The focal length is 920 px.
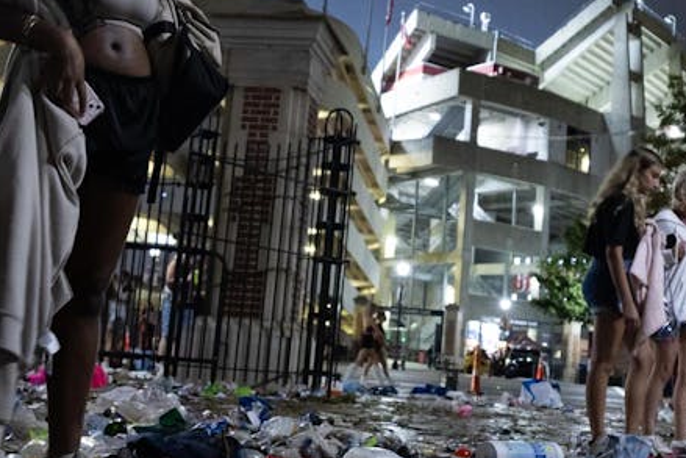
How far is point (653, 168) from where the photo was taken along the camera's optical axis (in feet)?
19.8

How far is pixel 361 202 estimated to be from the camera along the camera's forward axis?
130 feet

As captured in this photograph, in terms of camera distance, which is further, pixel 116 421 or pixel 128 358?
pixel 128 358

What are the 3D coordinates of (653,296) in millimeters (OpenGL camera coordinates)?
(2011, -431, -5872)

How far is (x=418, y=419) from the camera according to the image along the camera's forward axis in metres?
8.30

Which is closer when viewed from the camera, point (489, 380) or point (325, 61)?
point (325, 61)

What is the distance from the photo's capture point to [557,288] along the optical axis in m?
33.6

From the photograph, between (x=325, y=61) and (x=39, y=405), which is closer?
(x=39, y=405)

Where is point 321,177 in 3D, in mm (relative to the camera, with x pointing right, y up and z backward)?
(-266, 652, -11464)

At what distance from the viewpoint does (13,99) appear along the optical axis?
8.56 ft

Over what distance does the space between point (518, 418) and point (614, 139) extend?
43422 millimetres

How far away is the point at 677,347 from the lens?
6343 mm

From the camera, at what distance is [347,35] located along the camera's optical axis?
1006 inches

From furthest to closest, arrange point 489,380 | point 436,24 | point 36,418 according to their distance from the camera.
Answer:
point 436,24 > point 489,380 > point 36,418

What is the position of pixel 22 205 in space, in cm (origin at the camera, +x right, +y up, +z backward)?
(-85, 6, -247)

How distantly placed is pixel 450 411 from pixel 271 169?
15.0 ft

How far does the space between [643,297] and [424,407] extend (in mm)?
4637

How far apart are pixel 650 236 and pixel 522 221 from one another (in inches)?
1676

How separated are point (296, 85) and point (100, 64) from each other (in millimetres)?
10125

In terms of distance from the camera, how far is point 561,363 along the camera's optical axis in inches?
1632

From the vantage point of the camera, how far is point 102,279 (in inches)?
119

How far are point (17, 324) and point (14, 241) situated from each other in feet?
0.71

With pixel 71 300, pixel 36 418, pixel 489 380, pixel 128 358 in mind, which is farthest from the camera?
pixel 489 380
